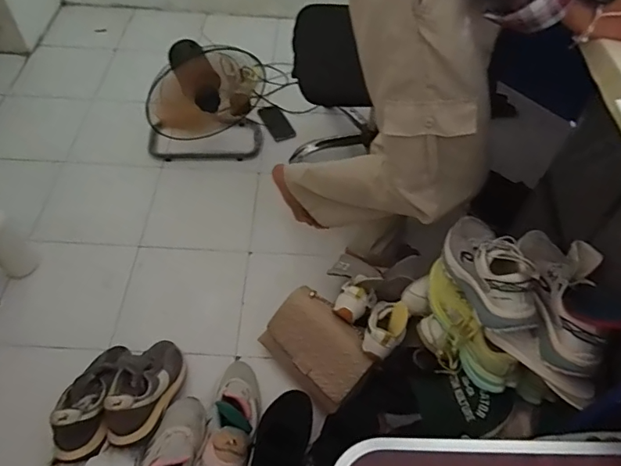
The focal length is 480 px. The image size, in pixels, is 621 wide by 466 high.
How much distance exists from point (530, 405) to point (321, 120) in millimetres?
1112

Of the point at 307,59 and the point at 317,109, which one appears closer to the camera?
the point at 307,59

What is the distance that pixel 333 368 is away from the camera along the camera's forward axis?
3.292 feet

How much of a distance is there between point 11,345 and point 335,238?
842 millimetres

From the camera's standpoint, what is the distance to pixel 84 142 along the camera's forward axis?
60.13 inches

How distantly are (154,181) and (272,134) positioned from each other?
0.421m

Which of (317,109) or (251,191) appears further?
(317,109)

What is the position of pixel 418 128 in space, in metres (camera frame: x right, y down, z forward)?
(0.181, -0.174, 0.805)

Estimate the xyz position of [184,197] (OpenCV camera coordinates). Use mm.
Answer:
(-379, -107, 1450)

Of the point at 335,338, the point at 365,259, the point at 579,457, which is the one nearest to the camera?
the point at 579,457

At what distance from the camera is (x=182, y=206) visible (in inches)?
56.42

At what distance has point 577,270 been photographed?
0.789 meters

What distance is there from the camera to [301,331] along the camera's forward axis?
104.2cm

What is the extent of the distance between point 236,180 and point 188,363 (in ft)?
1.986

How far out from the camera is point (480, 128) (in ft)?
2.646

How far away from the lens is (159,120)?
59.72 inches

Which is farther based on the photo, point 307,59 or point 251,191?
point 251,191

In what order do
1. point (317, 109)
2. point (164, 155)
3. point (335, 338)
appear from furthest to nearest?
1. point (317, 109)
2. point (164, 155)
3. point (335, 338)

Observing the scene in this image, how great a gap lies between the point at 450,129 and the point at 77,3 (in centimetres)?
178.3

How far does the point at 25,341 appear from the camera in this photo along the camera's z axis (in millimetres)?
1143

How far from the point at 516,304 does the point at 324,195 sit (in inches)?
19.74

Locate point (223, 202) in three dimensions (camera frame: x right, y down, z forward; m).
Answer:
(-0.261, -0.093, 1.446)

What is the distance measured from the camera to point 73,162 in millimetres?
1485
